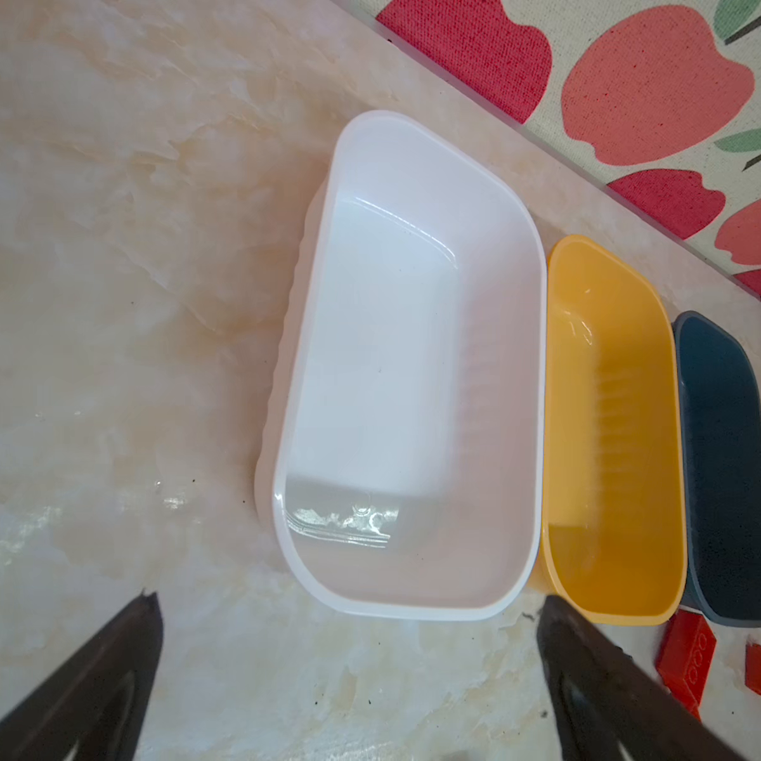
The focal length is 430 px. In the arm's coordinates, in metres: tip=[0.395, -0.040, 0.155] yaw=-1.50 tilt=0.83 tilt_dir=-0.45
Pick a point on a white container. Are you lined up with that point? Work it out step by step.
White container: pixel (402, 445)
Where the gripper would land if lowered straight down: (210, 540)
Error right in the image ≈ 0.119 m
Error up in the image ≈ 0.048 m
Image right, in the arm's axes = (cos(yaw), sin(yaw)) = (cos(-1.50), sin(-1.50)) = (0.071, -0.997)
Image up, in the arm's axes = (-sin(yaw), cos(yaw)) = (0.997, 0.071)
Move = error right × image right + error up × image up = 0.119 × (0.071, -0.997) + 0.048 × (0.997, 0.071) = (0.056, -0.115) m
Goal = tip + move = (0.395, -0.040) + (0.056, -0.115) = (0.451, -0.155) m
Length of the move = √(0.056² + (-0.115)²) = 0.128 m
Lined up (within 0.02 m)? 0.128 ≥ 0.02, so no
